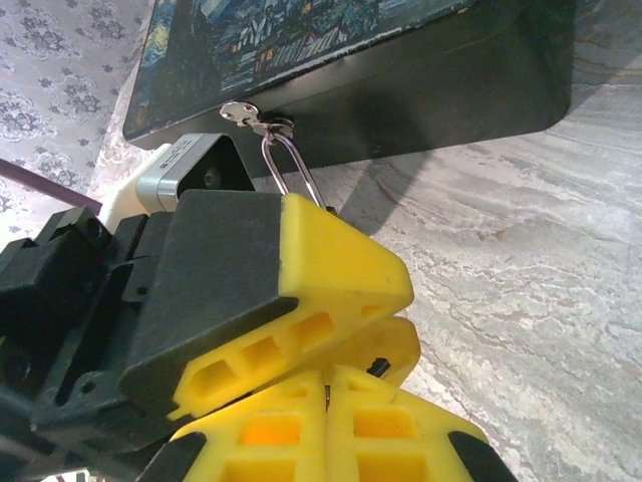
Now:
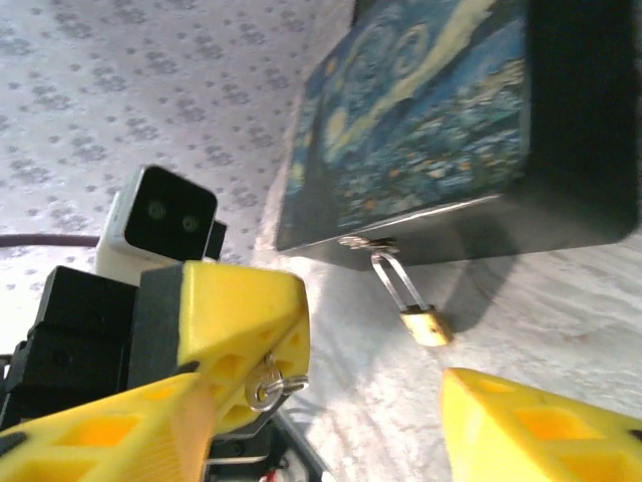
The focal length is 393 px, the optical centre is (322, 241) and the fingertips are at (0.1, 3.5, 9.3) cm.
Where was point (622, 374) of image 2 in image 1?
[540, 268]
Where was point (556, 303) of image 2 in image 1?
[471, 200]
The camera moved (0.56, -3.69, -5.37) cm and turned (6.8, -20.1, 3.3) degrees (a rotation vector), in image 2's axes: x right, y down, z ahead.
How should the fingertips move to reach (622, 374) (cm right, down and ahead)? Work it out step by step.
Same point in image 1: (540, 268)
Lens distortion: small
Without the rotation = (540, 268) rotated by (-6.8, 20.1, -3.3) degrees = (786, 311)
Shift in x = 786 - 622 = 164 px
Pixels from centre = 786 - 322 = 464 px
Depth = (focal length * move right - pixels from centre * move ahead) / shift = (393 * 0.56 - 464 * (-5.37)) / 164 = (220.08 - (-2491.68)) / 164 = 2711.76 / 164 = 16.5 cm
Right of the camera ≈ 12.8 cm
Down from the camera ≈ 5.6 cm
Offset = (right, down, depth) - fingertips = (12.8, 5.6, 16.5) - (0.1, 3.5, 9.3) = (12.7, 2.1, 7.2) cm
Between the fingers? no
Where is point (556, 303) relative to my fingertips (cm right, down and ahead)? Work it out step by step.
Same point in image 1: (471, 200)
Lens distortion: small
Without the rotation = (471, 200) rotated by (-6.8, 20.1, -3.3) degrees = (658, 228)
Shift in x = 658 - 556 = 102 px
Pixels from centre = 658 - 322 = 336 px
Depth = (focal length * move right - pixels from centre * move ahead) / shift = (393 * 0.56 - 336 * (-5.37)) / 102 = (220.08 - (-1804.32)) / 102 = 2024.4 / 102 = 19.8 cm
Right of the camera = (x - centre x) * depth / focal length = (556 - 322) * 19.8 / 393 = 11.8 cm
Down from the camera = (y - centre y) * depth / focal length = (303 - 241) * 19.8 / 393 = 3.1 cm
Offset = (right, down, depth) - fingertips = (11.8, 3.1, 19.8) - (0.1, 3.5, 9.3) = (11.7, -0.4, 10.5) cm
Between the fingers? no
